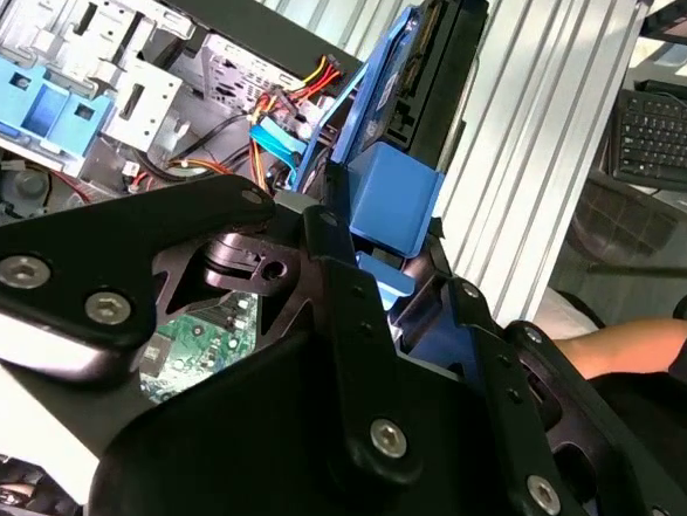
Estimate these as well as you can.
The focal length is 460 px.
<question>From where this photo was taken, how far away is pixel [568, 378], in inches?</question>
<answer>4.3</answer>
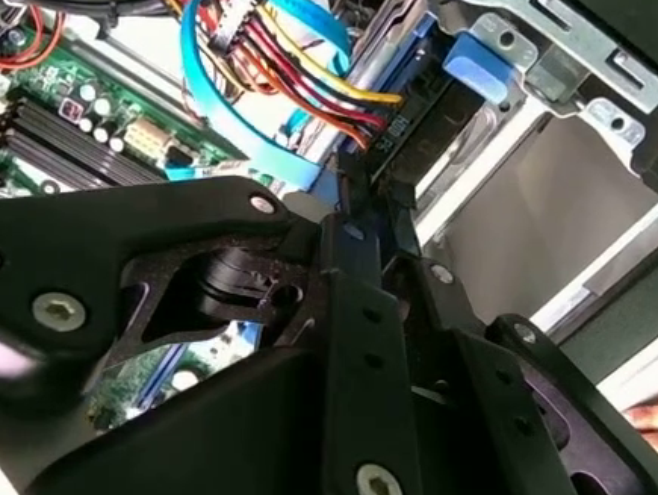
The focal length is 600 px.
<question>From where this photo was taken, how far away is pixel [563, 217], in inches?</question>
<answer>8.9</answer>
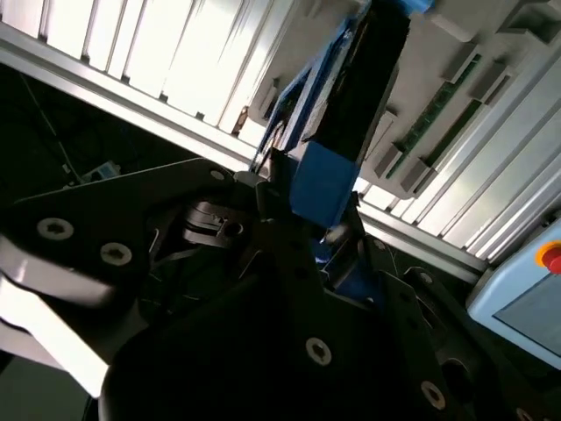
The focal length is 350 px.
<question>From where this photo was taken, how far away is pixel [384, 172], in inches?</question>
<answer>14.0</answer>
